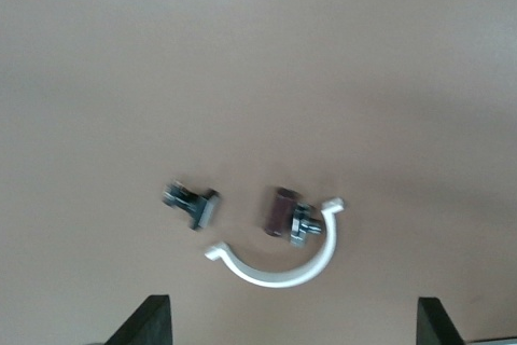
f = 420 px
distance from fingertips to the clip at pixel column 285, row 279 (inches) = 17
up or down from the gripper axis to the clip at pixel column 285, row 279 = down
